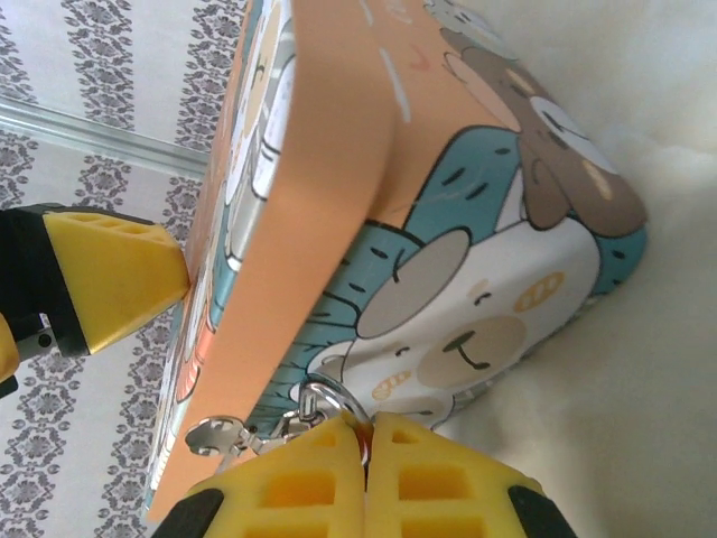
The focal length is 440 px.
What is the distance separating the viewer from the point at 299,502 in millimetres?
71

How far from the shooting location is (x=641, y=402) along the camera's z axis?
0.079m

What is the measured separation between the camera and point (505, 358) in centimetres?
9.9

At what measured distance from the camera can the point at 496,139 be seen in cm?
6.5

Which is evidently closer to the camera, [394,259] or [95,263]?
[394,259]

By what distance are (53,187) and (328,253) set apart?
0.806 metres

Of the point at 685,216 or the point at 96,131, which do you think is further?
the point at 96,131

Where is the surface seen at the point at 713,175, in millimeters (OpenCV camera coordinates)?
(61, -17, 75)

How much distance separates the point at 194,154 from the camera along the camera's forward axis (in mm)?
770

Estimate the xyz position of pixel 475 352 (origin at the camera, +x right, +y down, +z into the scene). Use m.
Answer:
(0.025, 0.017, 0.094)

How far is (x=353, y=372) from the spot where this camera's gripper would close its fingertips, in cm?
1.4

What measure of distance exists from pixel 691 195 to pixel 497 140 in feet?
0.133

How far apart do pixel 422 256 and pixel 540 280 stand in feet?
0.080

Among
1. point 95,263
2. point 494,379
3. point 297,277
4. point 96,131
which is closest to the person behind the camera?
point 297,277

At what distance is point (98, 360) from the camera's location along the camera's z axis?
0.680m

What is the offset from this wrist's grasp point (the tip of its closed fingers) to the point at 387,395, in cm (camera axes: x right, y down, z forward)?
(0.6, -0.7, 1.0)

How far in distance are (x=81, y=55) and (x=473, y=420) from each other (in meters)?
0.669

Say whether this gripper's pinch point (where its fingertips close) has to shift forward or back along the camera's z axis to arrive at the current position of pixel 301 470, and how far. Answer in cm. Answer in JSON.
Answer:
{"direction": "back", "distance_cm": 2.3}

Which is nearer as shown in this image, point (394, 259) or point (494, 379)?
point (394, 259)

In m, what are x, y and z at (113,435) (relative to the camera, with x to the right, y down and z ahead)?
(-0.376, 0.248, 0.670)

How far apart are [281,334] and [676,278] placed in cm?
7.0

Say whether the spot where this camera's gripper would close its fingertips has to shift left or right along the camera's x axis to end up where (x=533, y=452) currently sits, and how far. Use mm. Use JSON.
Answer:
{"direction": "right", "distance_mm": 38}

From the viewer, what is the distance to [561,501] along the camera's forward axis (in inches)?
3.51

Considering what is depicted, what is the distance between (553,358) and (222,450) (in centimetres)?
7.8

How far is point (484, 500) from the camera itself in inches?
2.38

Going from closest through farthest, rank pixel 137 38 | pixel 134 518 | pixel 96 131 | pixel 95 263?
pixel 95 263
pixel 137 38
pixel 134 518
pixel 96 131

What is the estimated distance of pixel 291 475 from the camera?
7.0 centimetres
